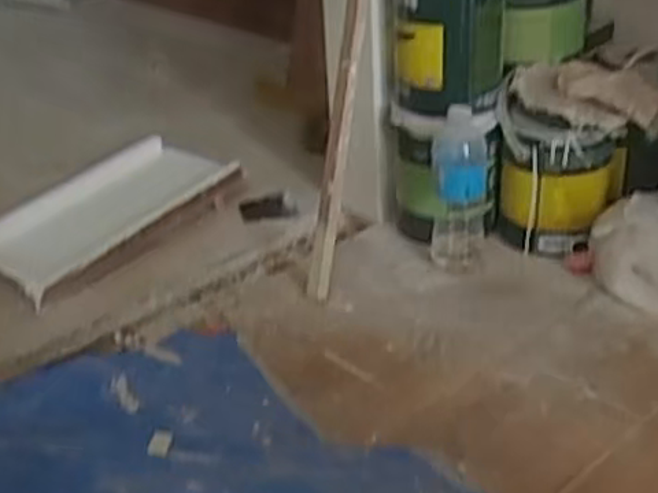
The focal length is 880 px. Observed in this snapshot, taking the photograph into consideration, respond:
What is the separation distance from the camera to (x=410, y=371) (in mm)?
1119

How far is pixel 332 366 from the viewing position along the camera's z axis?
115.0cm

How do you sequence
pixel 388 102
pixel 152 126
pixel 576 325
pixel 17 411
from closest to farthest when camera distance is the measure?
1. pixel 17 411
2. pixel 576 325
3. pixel 388 102
4. pixel 152 126

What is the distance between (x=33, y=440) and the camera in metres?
1.04

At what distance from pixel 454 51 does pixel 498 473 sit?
58.9 centimetres

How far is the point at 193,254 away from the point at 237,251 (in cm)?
7.2

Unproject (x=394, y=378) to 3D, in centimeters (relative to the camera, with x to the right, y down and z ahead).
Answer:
(8.2, 16.6, 110.9)

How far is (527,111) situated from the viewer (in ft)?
4.13

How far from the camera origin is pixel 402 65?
127.3cm

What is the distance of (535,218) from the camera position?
4.318 feet

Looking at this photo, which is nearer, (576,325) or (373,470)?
(373,470)

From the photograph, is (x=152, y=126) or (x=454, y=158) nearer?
(x=454, y=158)

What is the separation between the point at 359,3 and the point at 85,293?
60.1 centimetres

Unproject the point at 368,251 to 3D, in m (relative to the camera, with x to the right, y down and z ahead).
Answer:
(0.062, 0.008, 1.400)

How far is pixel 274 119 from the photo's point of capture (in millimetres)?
1909

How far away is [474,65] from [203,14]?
167.5cm

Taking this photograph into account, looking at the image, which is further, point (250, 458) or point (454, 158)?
point (454, 158)

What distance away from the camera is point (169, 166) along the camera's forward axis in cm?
161.1

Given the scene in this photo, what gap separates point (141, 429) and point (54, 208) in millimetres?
546

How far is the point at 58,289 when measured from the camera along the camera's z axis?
1.30 m

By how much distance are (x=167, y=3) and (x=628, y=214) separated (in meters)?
1.91

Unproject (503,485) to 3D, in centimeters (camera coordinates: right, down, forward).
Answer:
(18.3, 25.1, 93.0)

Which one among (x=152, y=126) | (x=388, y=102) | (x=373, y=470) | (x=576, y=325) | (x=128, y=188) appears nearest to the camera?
(x=373, y=470)
